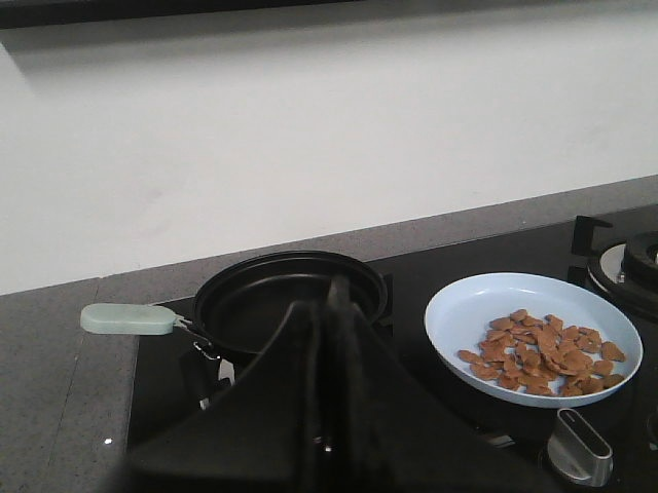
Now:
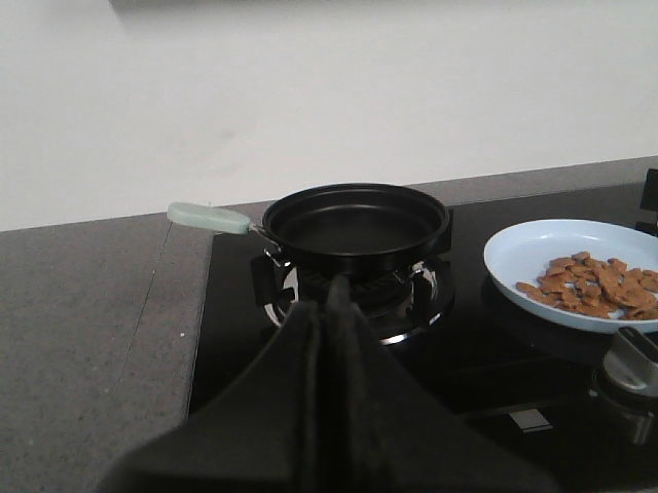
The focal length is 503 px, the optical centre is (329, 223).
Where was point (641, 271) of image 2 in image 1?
[576, 329]
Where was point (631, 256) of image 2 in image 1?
[566, 310]
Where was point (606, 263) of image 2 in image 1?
[543, 322]
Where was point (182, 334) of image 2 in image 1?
[108, 440]
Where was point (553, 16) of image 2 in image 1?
[479, 63]
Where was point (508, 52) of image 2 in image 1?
[438, 99]
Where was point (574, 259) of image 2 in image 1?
[512, 319]
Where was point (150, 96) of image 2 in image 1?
[65, 160]
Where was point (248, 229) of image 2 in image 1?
[173, 326]
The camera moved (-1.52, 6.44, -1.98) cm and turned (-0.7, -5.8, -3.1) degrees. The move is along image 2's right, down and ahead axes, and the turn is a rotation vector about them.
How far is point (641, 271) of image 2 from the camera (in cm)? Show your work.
Same point in image 1: (576, 329)
Lens distortion: small
Without the rotation = (576, 329) rotated by (0.7, 5.8, 3.1) degrees = (635, 344)
Disparity in y = 344 − 271 = 73 px
Pixels from centre = 344 − 223 = 121 px
Depth = (focal length × move down − pixels from centre × move ahead) / disparity = (503 × 6.44 − 121 × (-1.98)) / 73 = (3239.32 − (-239.58)) / 73 = 3478.9 / 73 = 47.7 cm
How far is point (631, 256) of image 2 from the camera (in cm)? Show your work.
Same point in image 1: (566, 310)
Lens distortion: small
Without the rotation = (566, 310) rotated by (0.7, 5.8, 3.1) degrees = (626, 323)
Disparity in y = 323 − 256 = 67 px
Pixels from centre = 323 − 223 = 100 px
Depth = (focal length × move down − pixels from centre × move ahead) / disparity = (503 × 6.44 − 100 × (-1.98)) / 67 = (3239.32 − (-198)) / 67 = 3437.32 / 67 = 51.3 cm
